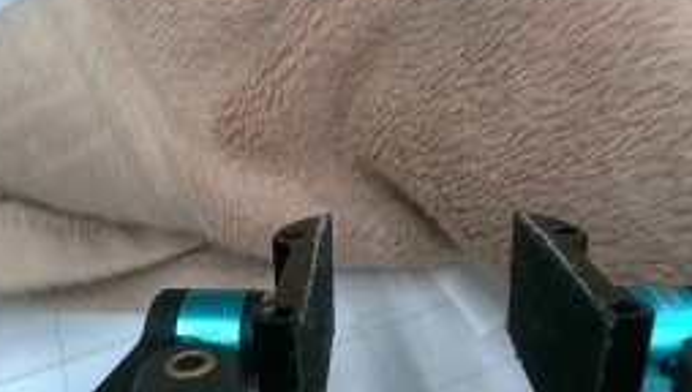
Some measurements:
The depth of the spot at (192, 235) is 16.6 centimetres.
Comparing how far the spot at (222, 227) and the spot at (290, 366) are from the camera, the farther is the spot at (222, 227).
Seen from the camera, the spot at (317, 200) lies at a depth of 17.3 centimetres.
From the look of it, the spot at (450, 1) is 16.3 centimetres from the camera.
The spot at (104, 314) has a depth from the camera of 15.5 centimetres.
The image puts the spot at (369, 134) at a depth of 17.0 centimetres.
Straight-line distance, the spot at (450, 1) to the spot at (369, 134): 4.2 centimetres.
